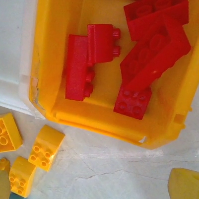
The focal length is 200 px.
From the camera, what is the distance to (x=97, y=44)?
171 millimetres

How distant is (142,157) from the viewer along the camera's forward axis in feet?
0.804

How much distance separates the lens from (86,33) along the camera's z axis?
0.680 ft

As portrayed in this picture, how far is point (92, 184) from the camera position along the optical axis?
0.889 ft

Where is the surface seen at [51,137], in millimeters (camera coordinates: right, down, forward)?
(-62, 49, 245)

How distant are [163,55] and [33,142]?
184 millimetres

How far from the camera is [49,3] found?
0.139 metres

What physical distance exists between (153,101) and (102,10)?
107mm

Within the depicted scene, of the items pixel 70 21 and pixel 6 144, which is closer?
pixel 70 21

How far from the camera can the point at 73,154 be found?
0.262 metres

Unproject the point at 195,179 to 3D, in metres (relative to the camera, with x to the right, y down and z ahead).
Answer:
(0.038, 0.032, 0.079)

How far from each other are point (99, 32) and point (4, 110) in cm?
17.7

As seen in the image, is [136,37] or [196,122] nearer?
[136,37]

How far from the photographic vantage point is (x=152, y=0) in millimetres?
175

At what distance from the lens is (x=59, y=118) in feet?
0.668

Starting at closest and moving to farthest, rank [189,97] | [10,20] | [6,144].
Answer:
1. [189,97]
2. [10,20]
3. [6,144]

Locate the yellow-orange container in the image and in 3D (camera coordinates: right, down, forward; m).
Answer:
[58, 60], at (-0.038, -0.036, 0.180)

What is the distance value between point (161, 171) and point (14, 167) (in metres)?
0.201
